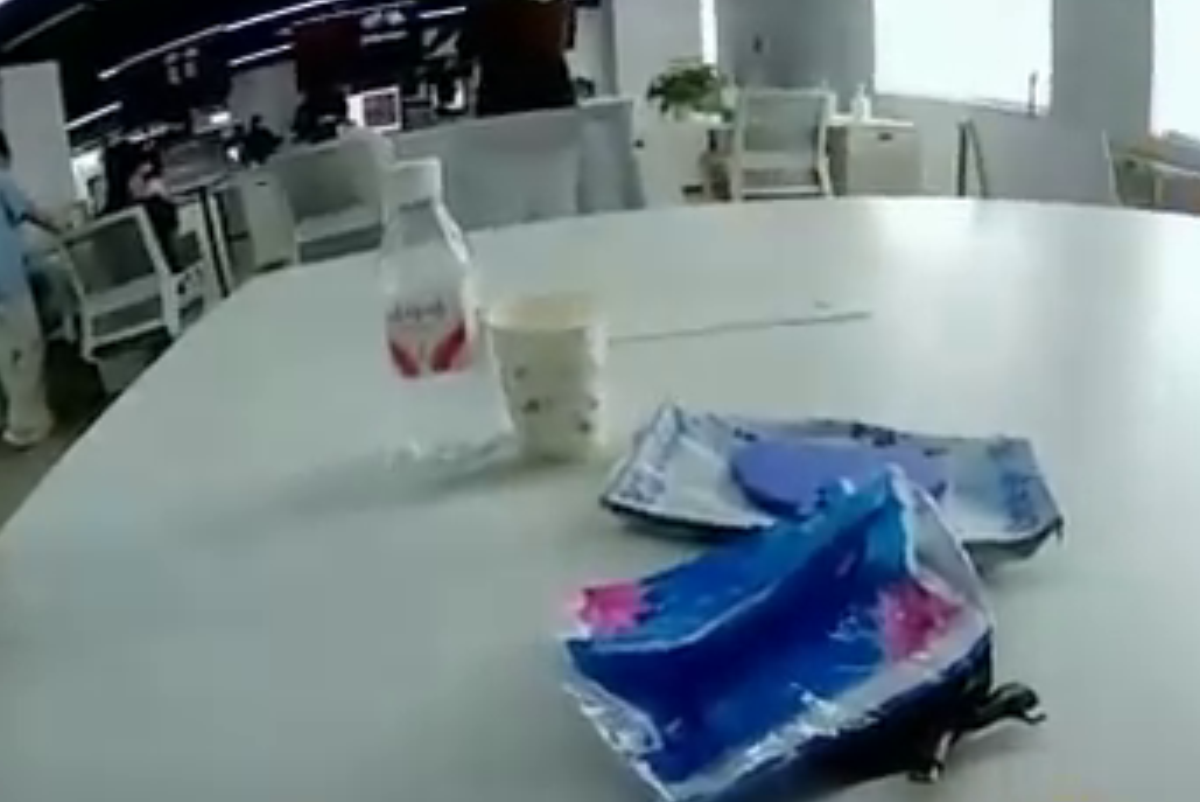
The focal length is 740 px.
Q: Which is horizontally closer to the image's right edge, the blue tissue packet at column 827, row 635 or the white paper cup?
A: the blue tissue packet
Q: If my eyes are on the white paper cup and I'm where the camera is, should I glance right or left to spot the blue tissue packet at column 827, row 635?
A: right
Q: Sweeping upward from the bottom border of the picture, would the white paper cup be reached before the blue tissue packet at column 827, row 635?
A: no
Q: Is it correct to say that the blue tissue packet at column 827, row 635 sits nearer to the camera than the white paper cup?
A: yes
